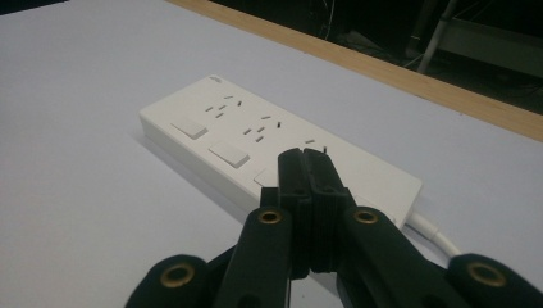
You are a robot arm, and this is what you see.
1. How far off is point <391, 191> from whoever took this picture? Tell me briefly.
Somewhere near 0.184m.
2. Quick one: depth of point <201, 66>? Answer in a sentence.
Point <201, 66> sits about 0.344m away.
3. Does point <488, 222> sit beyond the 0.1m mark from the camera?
Yep
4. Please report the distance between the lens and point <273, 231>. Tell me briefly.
0.065m or so.
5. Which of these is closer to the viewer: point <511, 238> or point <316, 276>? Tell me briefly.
Point <316, 276>, I think.
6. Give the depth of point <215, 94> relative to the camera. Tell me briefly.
Depth: 0.255m.
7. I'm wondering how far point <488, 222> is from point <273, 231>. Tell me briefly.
Somewhere around 0.212m.
